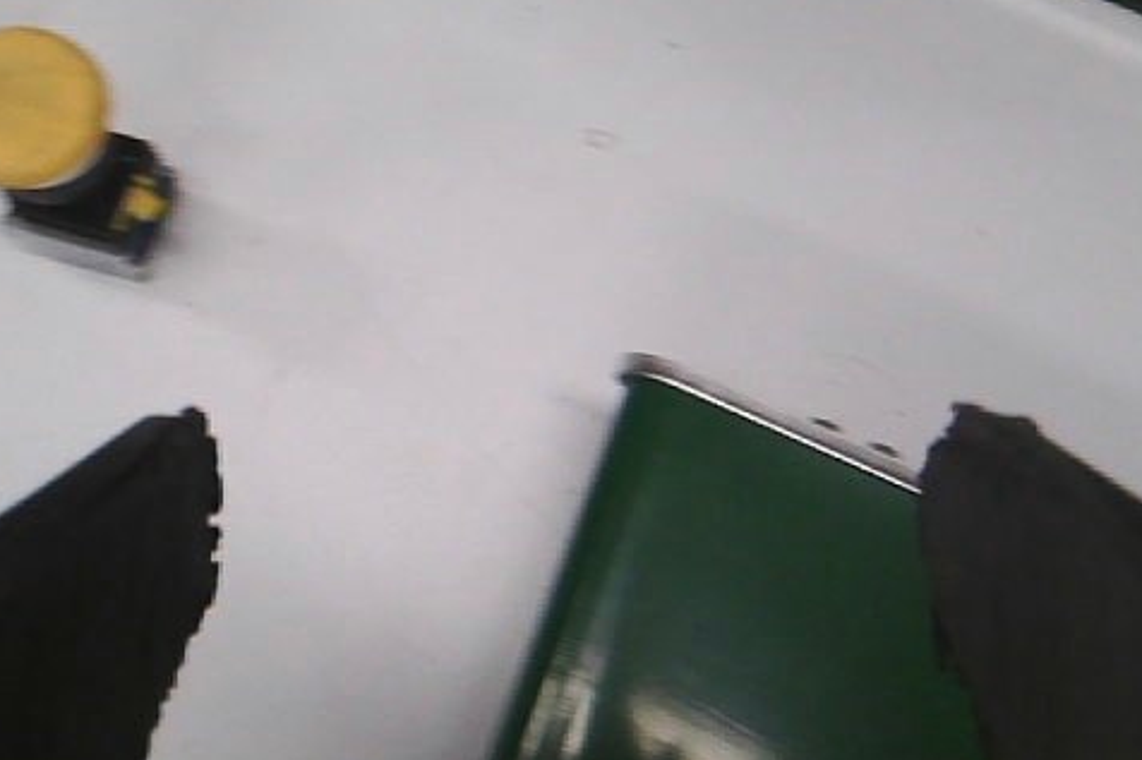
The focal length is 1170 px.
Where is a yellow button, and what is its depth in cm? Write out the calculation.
Location: (17, 99)
Endpoints: (17, 27), (17, 188)
Apparent size = 188 - 27 = 161 px
Real size ~ 3.7 cm
Distance = focal length * real size / apparent size = 1170 * 3.7 / 161 = 26.9 cm
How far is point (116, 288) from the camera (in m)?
0.316
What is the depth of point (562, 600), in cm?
23.8
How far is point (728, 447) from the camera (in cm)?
24.8
